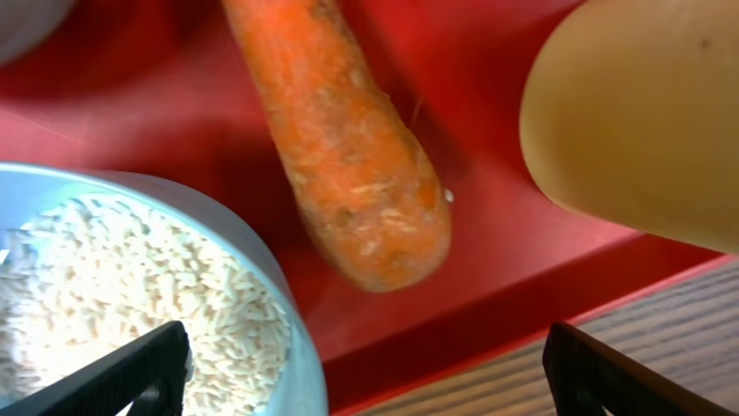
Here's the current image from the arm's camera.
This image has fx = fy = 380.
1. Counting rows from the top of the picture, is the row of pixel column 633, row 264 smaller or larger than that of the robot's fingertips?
smaller
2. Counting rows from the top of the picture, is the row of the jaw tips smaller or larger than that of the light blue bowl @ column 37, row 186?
larger
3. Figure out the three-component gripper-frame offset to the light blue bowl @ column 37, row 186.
9.2 cm to the left, then 3.2 cm up, then 2.5 cm forward
